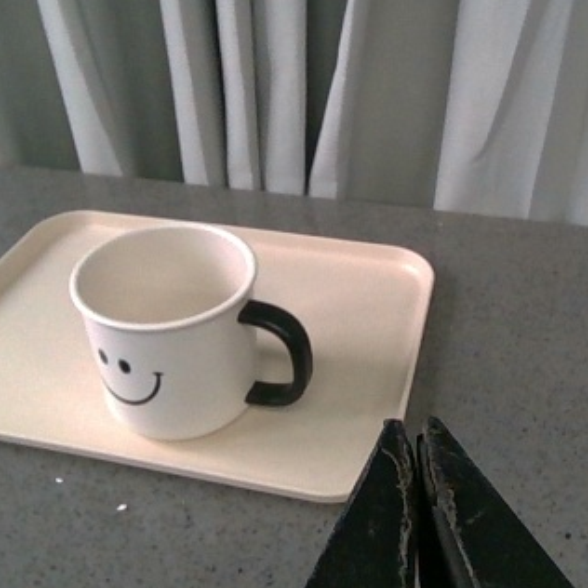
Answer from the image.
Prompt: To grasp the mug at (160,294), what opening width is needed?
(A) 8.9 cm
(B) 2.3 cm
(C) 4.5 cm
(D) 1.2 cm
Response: A

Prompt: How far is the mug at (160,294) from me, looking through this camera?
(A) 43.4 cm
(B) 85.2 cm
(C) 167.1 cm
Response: A

